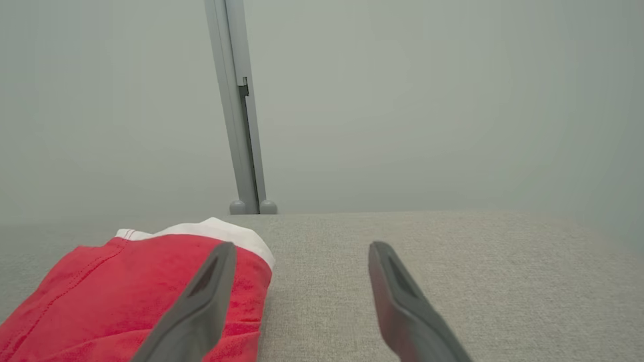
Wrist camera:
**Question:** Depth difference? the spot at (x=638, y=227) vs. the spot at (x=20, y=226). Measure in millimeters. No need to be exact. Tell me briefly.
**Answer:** 337 mm, approximately.

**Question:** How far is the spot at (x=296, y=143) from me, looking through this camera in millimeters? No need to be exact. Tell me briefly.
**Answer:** Roughly 696 mm.

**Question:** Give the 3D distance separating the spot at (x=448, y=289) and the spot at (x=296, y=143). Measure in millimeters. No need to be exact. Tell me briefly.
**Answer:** The distance is about 482 mm.

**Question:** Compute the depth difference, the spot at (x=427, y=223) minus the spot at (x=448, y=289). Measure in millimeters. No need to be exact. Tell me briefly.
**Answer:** By about 118 mm.

